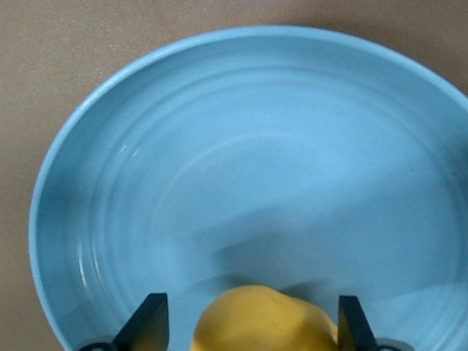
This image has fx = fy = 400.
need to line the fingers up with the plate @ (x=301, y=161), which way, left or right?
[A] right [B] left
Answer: [A]
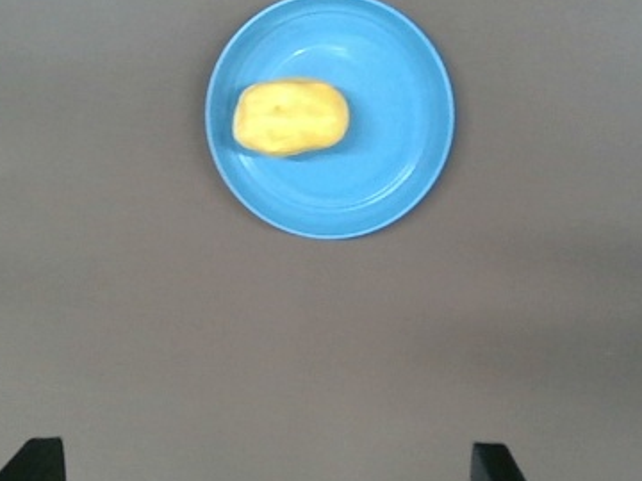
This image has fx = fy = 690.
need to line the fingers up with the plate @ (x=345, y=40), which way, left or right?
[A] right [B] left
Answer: [A]
